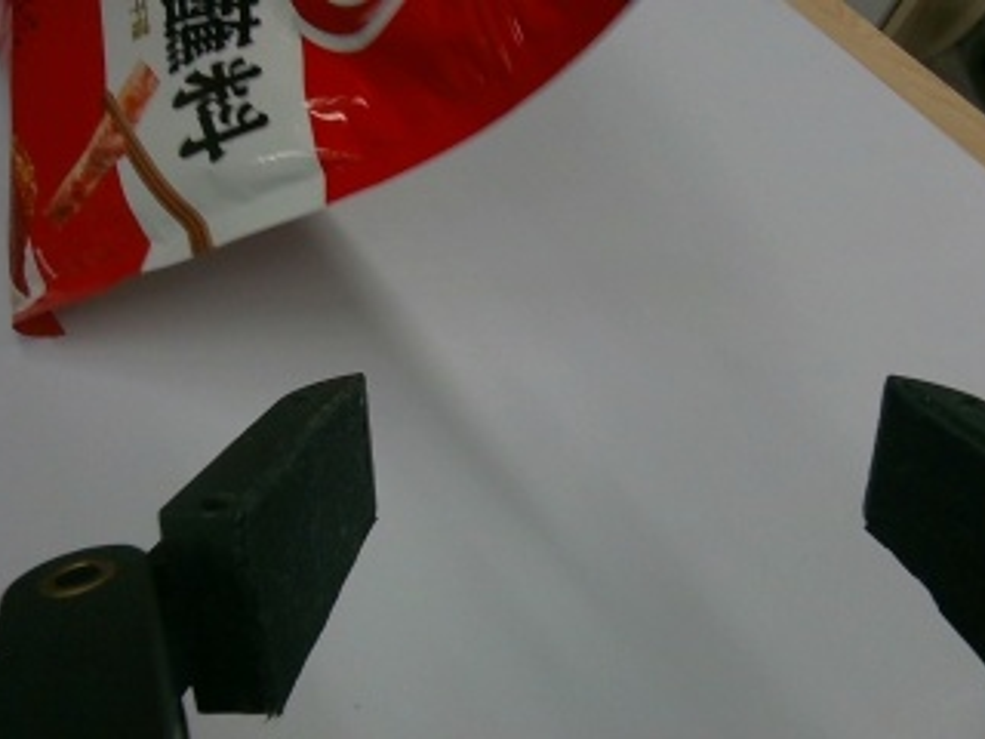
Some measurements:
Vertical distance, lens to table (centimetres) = 20.2
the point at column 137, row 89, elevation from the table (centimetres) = 6.8
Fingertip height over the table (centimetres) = 10.6
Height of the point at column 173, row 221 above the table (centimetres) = 5.6
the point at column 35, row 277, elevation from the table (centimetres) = 2.6
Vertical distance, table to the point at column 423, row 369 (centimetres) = 0.0
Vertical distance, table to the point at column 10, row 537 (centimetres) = 0.0
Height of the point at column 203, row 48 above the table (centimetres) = 8.1
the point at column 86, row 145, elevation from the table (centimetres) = 5.3
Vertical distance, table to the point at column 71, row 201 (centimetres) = 4.3
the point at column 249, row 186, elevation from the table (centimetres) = 7.1
